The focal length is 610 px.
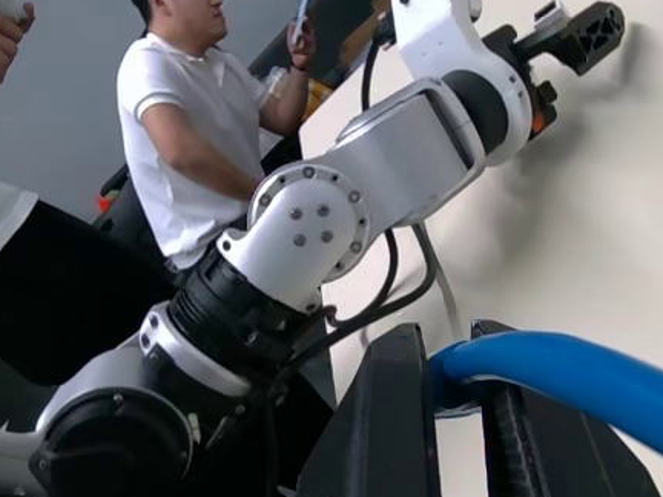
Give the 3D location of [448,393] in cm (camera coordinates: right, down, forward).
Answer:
(1.7, 2.1, 8.4)

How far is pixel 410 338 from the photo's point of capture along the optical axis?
0.086 meters

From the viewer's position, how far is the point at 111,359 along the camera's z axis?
297 mm

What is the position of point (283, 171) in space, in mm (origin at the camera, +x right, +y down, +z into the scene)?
(-21, -34, 278)

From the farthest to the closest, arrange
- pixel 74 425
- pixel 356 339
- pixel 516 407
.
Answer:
1. pixel 356 339
2. pixel 74 425
3. pixel 516 407

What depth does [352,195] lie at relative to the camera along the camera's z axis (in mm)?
280

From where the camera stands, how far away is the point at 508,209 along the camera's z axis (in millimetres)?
343

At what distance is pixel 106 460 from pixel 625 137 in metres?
0.296

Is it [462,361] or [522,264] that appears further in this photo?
[522,264]

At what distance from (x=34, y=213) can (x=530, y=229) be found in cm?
71.5

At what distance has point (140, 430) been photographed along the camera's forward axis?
0.272 meters

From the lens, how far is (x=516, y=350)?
65mm

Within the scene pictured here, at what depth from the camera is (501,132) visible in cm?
30.5

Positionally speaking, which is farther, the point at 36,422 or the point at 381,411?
the point at 36,422

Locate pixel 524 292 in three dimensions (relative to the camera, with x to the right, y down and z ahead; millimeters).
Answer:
(96, 22, 295)

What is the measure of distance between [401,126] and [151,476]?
19.7cm

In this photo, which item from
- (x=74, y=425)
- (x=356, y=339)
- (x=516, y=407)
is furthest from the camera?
(x=356, y=339)

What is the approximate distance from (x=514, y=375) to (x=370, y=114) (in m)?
0.237

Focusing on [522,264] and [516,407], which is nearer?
[516,407]

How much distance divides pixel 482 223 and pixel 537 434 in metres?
0.299

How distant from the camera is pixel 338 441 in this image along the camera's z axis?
0.069m

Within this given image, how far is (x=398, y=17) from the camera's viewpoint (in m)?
0.333
